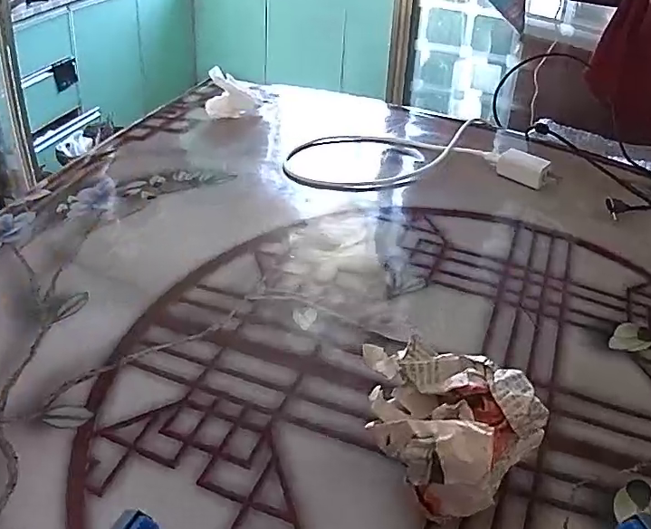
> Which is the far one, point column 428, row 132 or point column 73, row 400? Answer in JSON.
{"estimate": "point column 428, row 132"}
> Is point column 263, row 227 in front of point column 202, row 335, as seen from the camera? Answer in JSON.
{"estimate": false}
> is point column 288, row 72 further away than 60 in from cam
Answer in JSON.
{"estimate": true}
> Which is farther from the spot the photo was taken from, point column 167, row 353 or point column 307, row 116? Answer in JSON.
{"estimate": "point column 307, row 116"}
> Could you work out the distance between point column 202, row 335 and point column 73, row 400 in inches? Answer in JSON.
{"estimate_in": 3.3}
